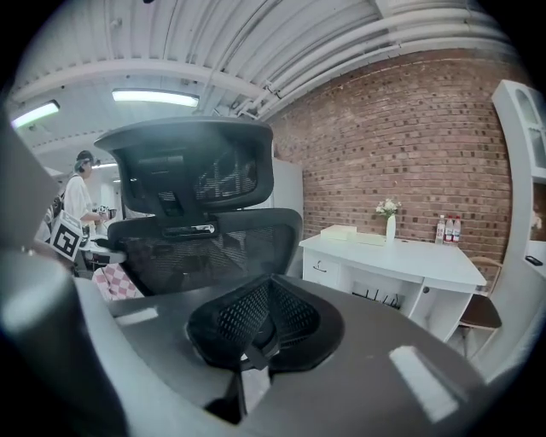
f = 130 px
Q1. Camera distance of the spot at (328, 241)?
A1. about 1014 millimeters

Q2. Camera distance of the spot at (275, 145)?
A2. about 1959 millimeters

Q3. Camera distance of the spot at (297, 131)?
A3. about 1589 millimeters

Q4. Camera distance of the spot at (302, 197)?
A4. about 1574 millimeters

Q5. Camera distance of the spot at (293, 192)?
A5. about 1437 millimeters

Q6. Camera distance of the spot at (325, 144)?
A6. about 1315 millimeters

